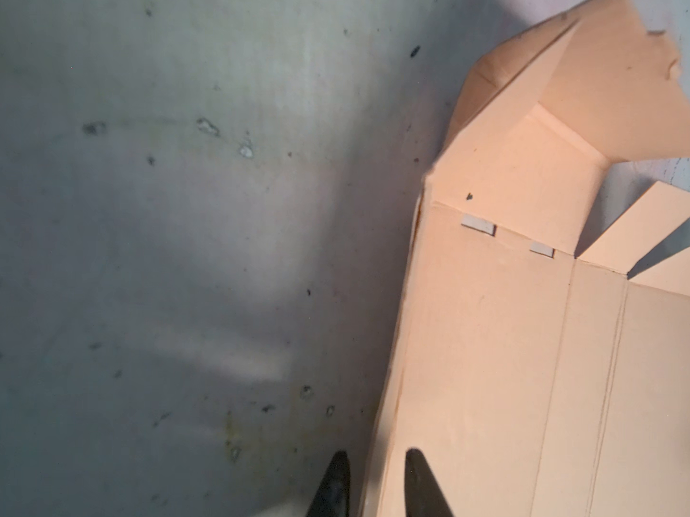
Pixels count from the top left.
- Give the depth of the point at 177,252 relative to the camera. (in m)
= 0.081
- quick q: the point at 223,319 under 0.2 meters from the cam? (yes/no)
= yes
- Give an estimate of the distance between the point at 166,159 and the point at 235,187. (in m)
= 0.015
